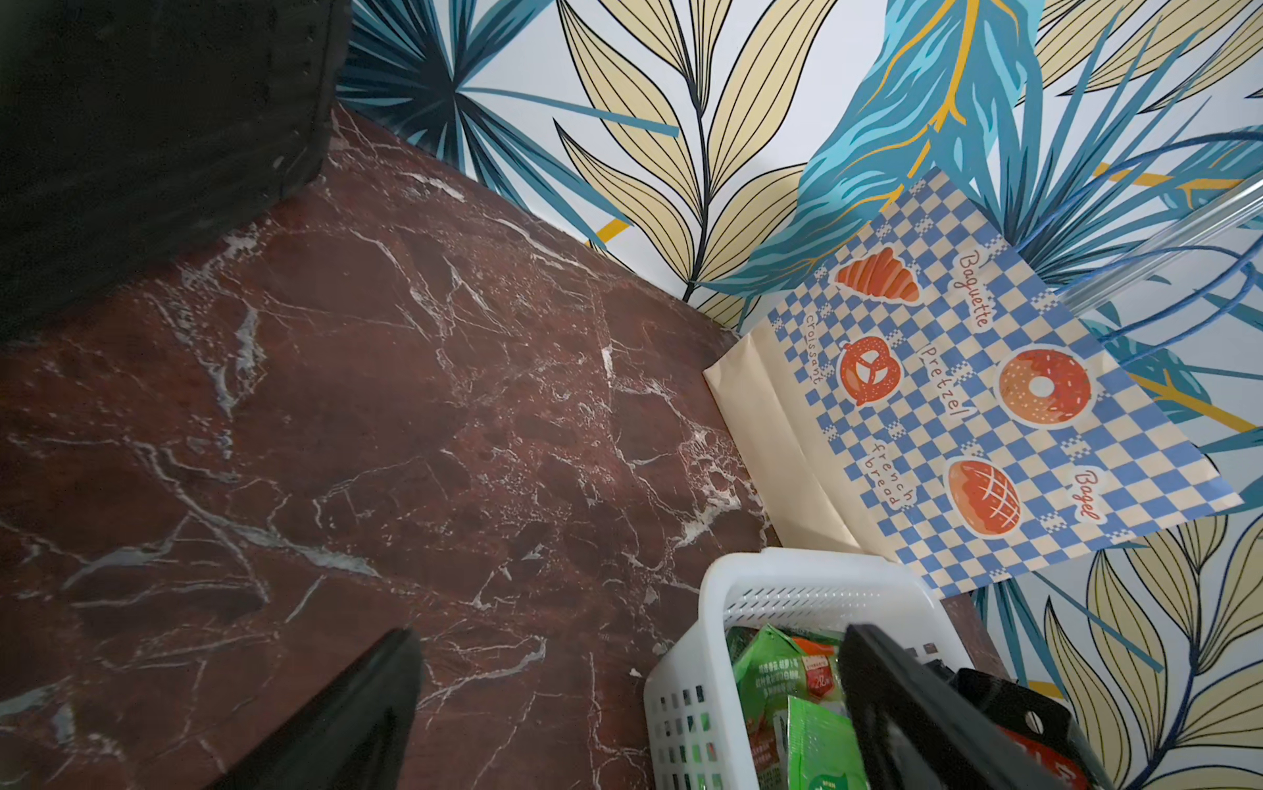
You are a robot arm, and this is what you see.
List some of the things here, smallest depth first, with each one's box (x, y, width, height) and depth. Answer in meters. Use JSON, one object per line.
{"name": "white plastic basket", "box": [644, 548, 329, 242], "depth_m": 0.208}
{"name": "green snack packet", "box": [733, 625, 110, 110], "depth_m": 0.264}
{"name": "green snack packet", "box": [726, 626, 32, 38], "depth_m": 0.275}
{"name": "blue checkered paper bag", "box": [768, 170, 473, 425], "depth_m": 0.311}

